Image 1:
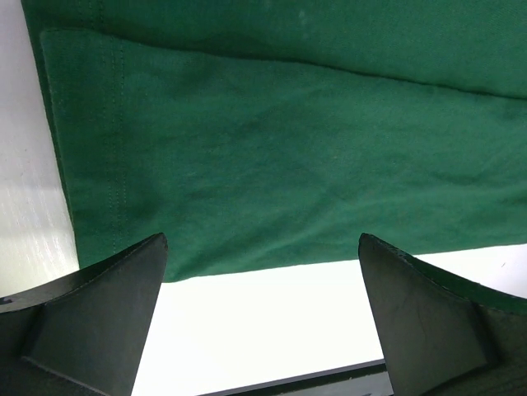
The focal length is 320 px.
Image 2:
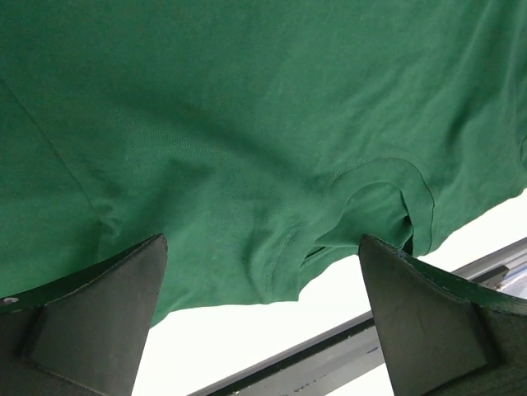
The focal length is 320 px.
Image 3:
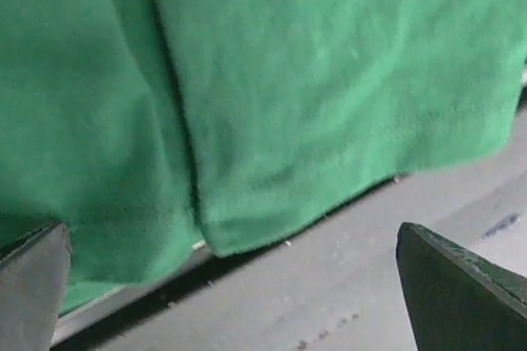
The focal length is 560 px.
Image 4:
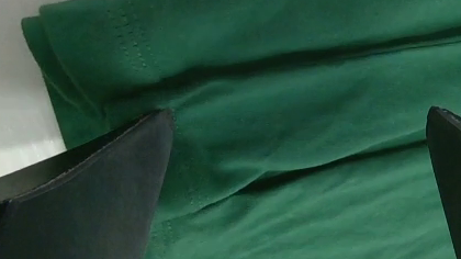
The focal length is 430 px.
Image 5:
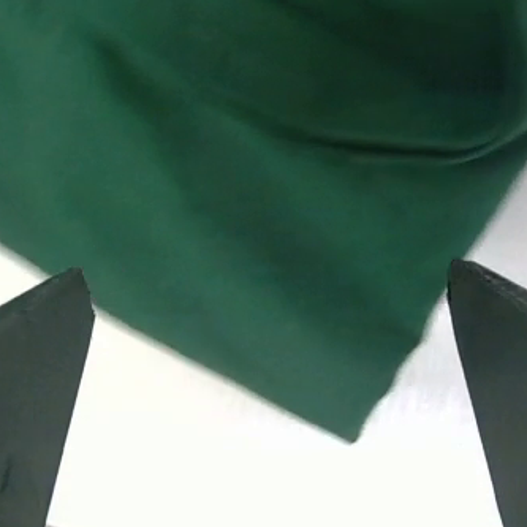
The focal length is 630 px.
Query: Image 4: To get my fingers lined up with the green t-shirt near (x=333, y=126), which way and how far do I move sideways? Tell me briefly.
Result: About 1.7 centimeters to the right, I think.
